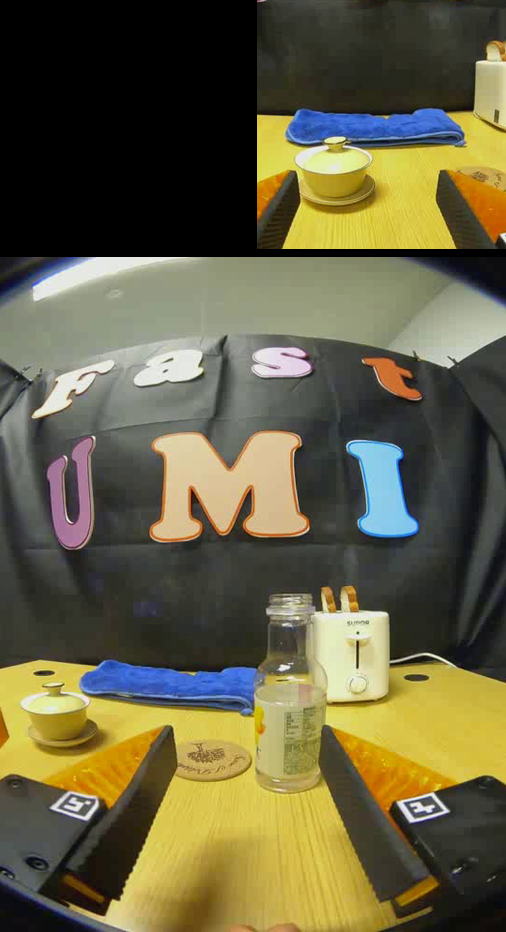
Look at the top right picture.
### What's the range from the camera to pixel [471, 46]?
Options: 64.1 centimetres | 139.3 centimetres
64.1 centimetres

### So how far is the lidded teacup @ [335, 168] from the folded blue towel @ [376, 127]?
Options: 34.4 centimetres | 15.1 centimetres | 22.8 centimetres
22.8 centimetres

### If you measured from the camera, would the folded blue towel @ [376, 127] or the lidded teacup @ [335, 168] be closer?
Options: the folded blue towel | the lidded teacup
the lidded teacup

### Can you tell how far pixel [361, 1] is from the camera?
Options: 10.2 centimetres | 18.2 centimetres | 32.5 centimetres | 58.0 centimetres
58.0 centimetres

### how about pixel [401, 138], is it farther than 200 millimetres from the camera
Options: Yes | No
Yes

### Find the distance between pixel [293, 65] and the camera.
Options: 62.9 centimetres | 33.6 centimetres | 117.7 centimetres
62.9 centimetres

